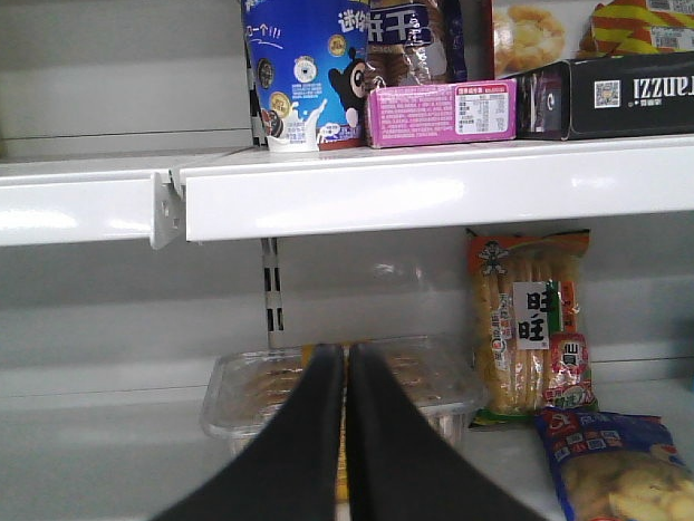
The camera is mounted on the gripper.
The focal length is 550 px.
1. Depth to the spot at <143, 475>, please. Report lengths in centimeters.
53.7
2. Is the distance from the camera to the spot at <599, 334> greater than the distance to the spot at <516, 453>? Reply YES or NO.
YES.
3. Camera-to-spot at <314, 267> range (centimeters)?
63.5
